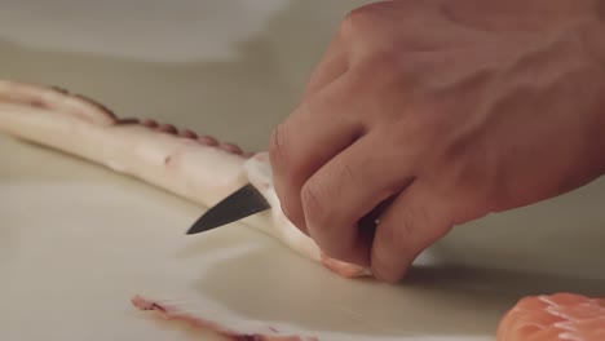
Question: Tell me the distance from the camera to the knife. (in cm) Roughly is fine.
Answer: 80 centimeters.

